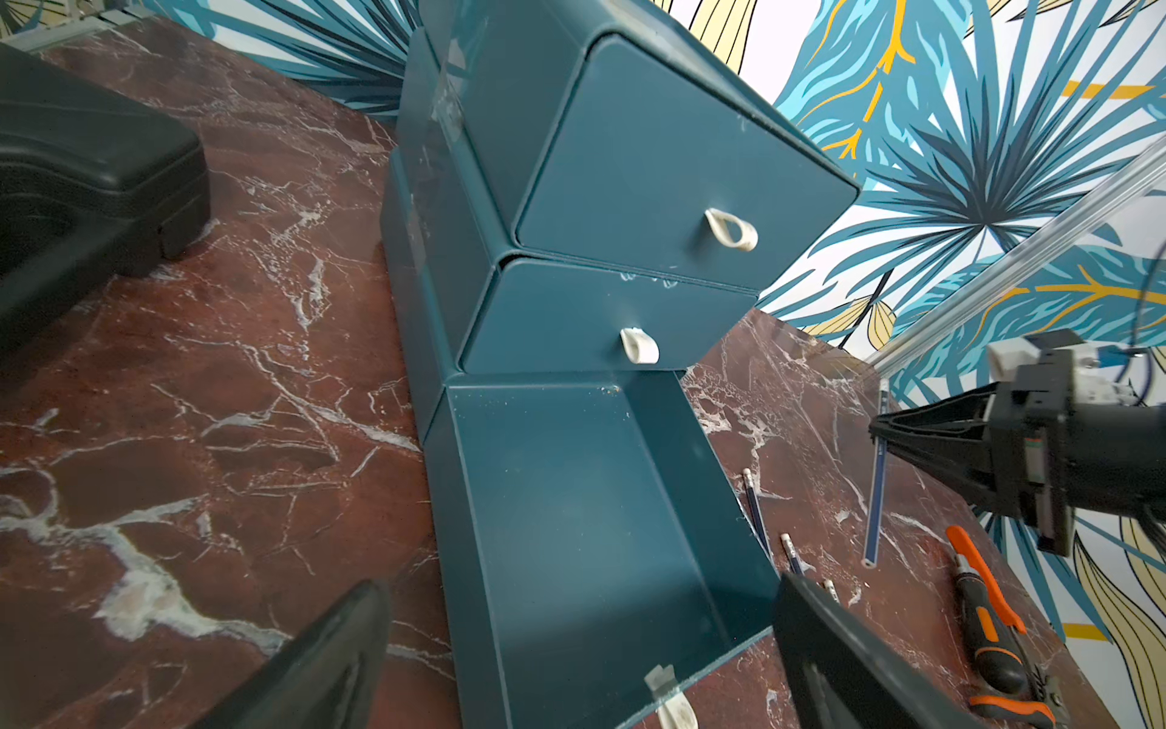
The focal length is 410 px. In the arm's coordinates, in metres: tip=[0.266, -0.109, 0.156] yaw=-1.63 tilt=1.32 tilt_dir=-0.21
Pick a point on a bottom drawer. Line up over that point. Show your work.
Bottom drawer: at (609, 573)
Where the gripper would land: (415, 702)
Error right in the picture ≈ 0.102 m
Error up in the picture ≈ 0.068 m
Picture right, in the arm's axes = (cos(yaw), sin(yaw)) = (cos(-1.63), sin(-1.63)) = (-0.059, -0.998)
Picture up, in the arm's axes = (-sin(yaw), cos(yaw)) = (0.998, -0.059)
Move = error right × picture right + error up × picture up = 0.102 × (-0.059, -0.998) + 0.068 × (0.998, -0.059) = (0.062, -0.106) m
Target = tip + move = (0.266, -0.109) + (0.062, -0.106) = (0.328, -0.215) m
Distance to move = √(0.062² + (-0.106)²) = 0.123 m
Lined up before the move (within 0.02 m)? 0.123 ≥ 0.02, so no
